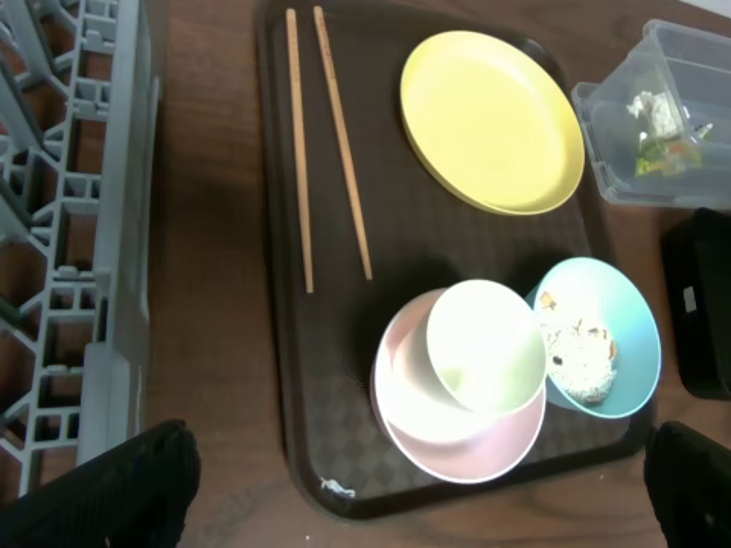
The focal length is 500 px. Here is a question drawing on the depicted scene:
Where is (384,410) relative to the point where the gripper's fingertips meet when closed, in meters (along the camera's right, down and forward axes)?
(0.003, 0.049, 0.207)

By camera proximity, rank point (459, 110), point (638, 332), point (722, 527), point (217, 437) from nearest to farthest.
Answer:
1. point (722, 527)
2. point (217, 437)
3. point (638, 332)
4. point (459, 110)

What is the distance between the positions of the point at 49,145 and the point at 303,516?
263 mm

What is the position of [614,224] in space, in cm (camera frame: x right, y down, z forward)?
(24.1, -4.8, 45.5)

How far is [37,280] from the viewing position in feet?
0.96

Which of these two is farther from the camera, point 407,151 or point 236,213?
point 407,151

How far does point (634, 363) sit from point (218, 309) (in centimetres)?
31.6

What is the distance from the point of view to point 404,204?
1.258ft

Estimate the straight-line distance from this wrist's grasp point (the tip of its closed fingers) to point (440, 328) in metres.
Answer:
0.17

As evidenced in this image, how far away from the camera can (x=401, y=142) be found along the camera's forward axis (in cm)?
40.2

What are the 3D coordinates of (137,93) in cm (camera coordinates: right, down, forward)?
(-11.2, -9.0, 25.8)

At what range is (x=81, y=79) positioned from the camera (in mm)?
322

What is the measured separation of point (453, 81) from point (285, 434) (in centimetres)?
32.8

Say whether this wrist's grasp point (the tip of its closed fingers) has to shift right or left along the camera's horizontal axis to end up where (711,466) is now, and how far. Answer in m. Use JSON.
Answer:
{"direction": "right", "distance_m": 0.042}

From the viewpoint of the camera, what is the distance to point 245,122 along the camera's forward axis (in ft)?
1.21

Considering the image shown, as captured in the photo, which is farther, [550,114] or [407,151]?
[550,114]

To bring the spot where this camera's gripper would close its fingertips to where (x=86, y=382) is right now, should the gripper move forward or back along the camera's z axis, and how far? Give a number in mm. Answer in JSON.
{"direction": "forward", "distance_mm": 104}

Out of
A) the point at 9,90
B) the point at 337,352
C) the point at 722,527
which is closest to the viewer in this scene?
the point at 722,527

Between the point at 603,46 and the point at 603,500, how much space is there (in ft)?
1.59

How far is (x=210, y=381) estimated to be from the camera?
1.002ft

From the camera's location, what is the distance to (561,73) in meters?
0.48

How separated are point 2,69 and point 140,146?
0.06 metres

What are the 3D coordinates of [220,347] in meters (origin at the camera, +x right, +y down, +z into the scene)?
(-0.088, 0.045, 0.313)

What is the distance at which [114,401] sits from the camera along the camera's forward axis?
223 millimetres

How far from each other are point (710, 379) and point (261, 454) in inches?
14.69

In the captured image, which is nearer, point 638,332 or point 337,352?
point 337,352

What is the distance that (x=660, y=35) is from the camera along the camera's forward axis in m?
0.42
